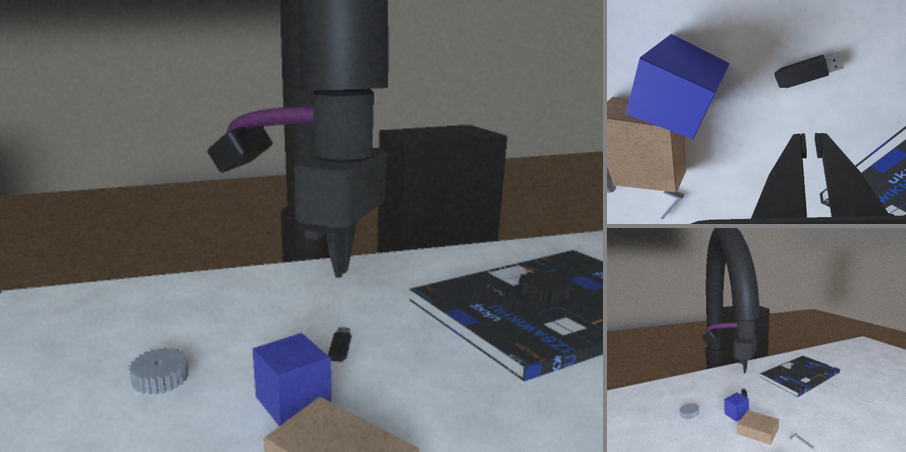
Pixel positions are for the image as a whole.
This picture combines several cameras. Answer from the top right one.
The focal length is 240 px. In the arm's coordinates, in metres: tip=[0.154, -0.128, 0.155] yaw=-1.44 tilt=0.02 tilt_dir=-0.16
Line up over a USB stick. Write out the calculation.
USB stick: pixel (808, 70)
Spot straight below the gripper: (802, 78)
Offset right in the image ~ 0.004 m
Offset up in the image ~ 0.007 m
Image right, in the arm's axes = (cos(yaw), sin(yaw)) = (cos(-1.44), sin(-1.44)) = (0.130, -0.991)
Image up, in the arm's axes = (-sin(yaw), cos(yaw)) = (0.991, 0.130)
Move = offset right * image right + offset up * image up = 0.004 * (0.130, -0.991) + 0.007 * (0.991, 0.130) = (0.007, -0.003) m
Target = tip + move = (0.154, -0.128) + (0.007, -0.003) = (0.161, -0.131) m
Distance to move = sqrt(0.007**2 + (-0.003)**2) = 0.008 m
Lined up before moving (within 0.02 m)? 0.008 < 0.02, so yes
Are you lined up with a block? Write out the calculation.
Block: pixel (675, 85)
Spot straight below the gripper: (802, 78)
Offset right in the image ~ -0.078 m
Offset up in the image ~ 0.016 m (as if seen from straight overhead; perspective puts the point's pixel below the landing spot)
Image right, in the arm's axes = (cos(yaw), sin(yaw)) = (cos(-1.44), sin(-1.44)) = (0.130, -0.991)
Image up, in the arm's axes = (-sin(yaw), cos(yaw)) = (0.991, 0.130)
Move = offset right * image right + offset up * image up = -0.078 * (0.130, -0.991) + 0.016 * (0.991, 0.130) = (0.006, 0.079) m
Target = tip + move = (0.154, -0.128) + (0.006, 0.079) = (0.160, -0.049) m
Distance to move = sqrt(0.006**2 + 0.079**2) = 0.079 m
Lined up (within 0.02 m)? 0.079 >= 0.02, so no
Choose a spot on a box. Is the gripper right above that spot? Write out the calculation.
Box: pixel (639, 149)
Spot straight below the gripper: (802, 78)
Offset right in the image ~ -0.134 m
Offset up in the image ~ -0.050 m
Image right, in the arm's axes = (cos(yaw), sin(yaw)) = (cos(-1.44), sin(-1.44)) = (0.130, -0.991)
Image up, in the arm's axes = (-sin(yaw), cos(yaw)) = (0.991, 0.130)
Move = offset right * image right + offset up * image up = -0.134 * (0.130, -0.991) + (-0.050) * (0.991, 0.130) = (-0.067, 0.126) m
Target = tip + move = (0.154, -0.128) + (-0.067, 0.126) = (0.087, -0.002) m
Distance to move = sqrt((-0.067)**2 + 0.126**2) = 0.143 m
Lined up (within 0.02 m)? 0.143 >= 0.02, so no
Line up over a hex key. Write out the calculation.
Hex key: pixel (673, 203)
Spot straight below the gripper: (802, 78)
Offset right in the image ~ -0.145 m
Offset up in the image ~ -0.153 m
Image right, in the arm's axes = (cos(yaw), sin(yaw)) = (cos(-1.44), sin(-1.44)) = (0.130, -0.991)
Image up, in the arm's axes = (-sin(yaw), cos(yaw)) = (0.991, 0.130)
Move = offset right * image right + offset up * image up = -0.145 * (0.130, -0.991) + (-0.153) * (0.991, 0.130) = (-0.170, 0.124) m
Target = tip + move = (0.154, -0.128) + (-0.170, 0.124) = (-0.016, -0.004) m
Distance to move = sqrt((-0.170)**2 + 0.124**2) = 0.210 m
Lined up before moving (within 0.02 m)? 0.210 >= 0.02, so no
